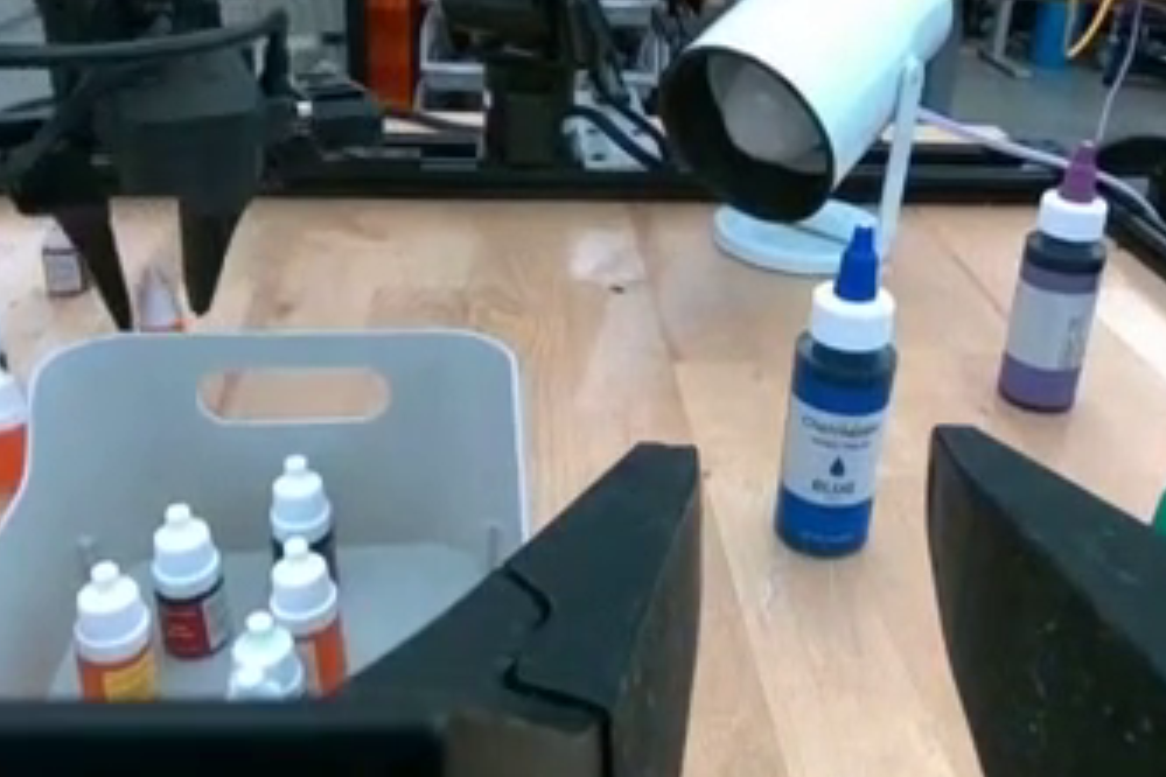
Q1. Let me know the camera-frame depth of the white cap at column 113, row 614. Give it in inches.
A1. 11.3 in

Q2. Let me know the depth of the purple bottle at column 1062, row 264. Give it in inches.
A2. 17.9 in

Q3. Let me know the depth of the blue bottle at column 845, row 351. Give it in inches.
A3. 14.0 in

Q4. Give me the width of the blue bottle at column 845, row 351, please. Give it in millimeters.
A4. 31 mm

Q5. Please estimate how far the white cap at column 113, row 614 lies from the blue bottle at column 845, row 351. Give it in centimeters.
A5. 21.5 cm

